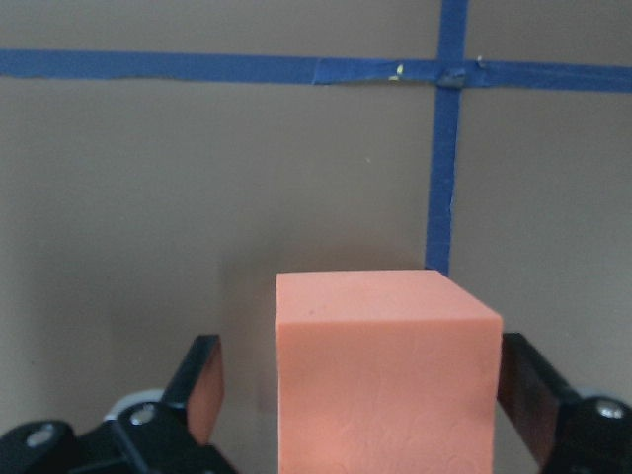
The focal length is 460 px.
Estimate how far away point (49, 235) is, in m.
0.171
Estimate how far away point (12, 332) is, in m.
0.176
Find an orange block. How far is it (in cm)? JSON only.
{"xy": [389, 355], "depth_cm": 12.0}
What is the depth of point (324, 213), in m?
0.177
